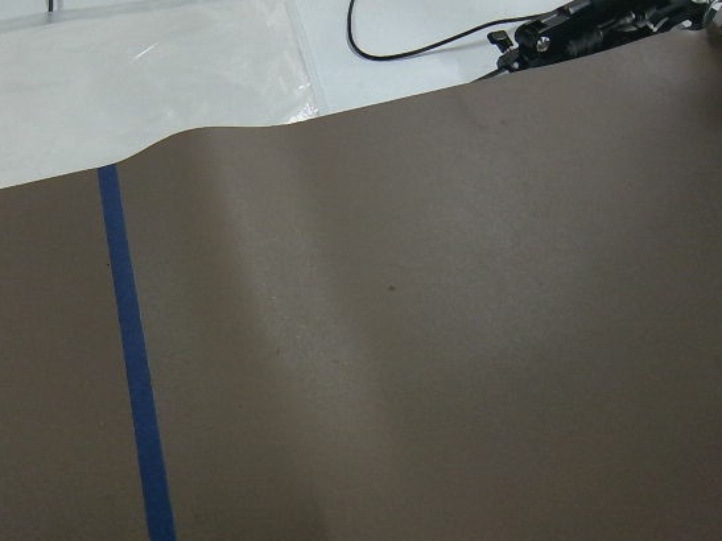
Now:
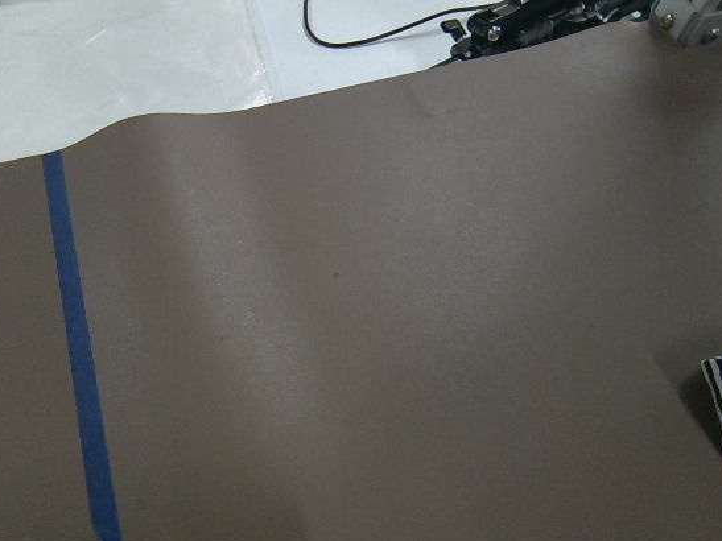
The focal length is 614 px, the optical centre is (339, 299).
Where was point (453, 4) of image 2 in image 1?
[499, 15]
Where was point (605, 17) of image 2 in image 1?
[655, 27]
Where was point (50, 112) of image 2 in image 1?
[100, 127]
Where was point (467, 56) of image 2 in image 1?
[515, 67]
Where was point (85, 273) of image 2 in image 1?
[140, 286]
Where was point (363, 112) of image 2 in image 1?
[415, 124]
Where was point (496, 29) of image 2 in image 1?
[545, 40]
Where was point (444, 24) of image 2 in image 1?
[490, 35]
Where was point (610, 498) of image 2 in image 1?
[681, 522]
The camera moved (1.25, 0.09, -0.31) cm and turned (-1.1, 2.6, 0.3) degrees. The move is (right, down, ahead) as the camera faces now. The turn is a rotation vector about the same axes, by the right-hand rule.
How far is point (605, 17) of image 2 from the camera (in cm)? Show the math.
Match in image 1: (655, 27)
Lens distortion: small
Corrected for the turn = (655, 27) rotated by (1.1, -2.6, -0.3) degrees = (622, 17)
Parallax in x = 622 − 605 = 17 px
Pixels from centre = 622 − 339 = 283 px
Depth = (focal length × move right − pixels from centre × move ahead) ÷ parallax = (614 × 1.25 − 283 × (-0.31)) ÷ 17 = (767.5 − (-87.73)) ÷ 17 = 855.23 ÷ 17 = 50.3 cm
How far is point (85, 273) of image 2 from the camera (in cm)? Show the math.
Match in image 1: (140, 286)
Lens distortion: small
Corrected for the turn = (140, 286) rotated by (1.1, -2.6, -0.3) degrees = (109, 275)
Parallax in x = 109 − 85 = 24 px
Pixels from centre = 109 − 339 = -230 px
Depth = (focal length × move right − pixels from centre × move ahead) ÷ parallax = (614 × 1.25 − (-230) × (-0.31)) ÷ 24 = (767.5 − 71.3) ÷ 24 = 696.2 ÷ 24 = 29.0 cm
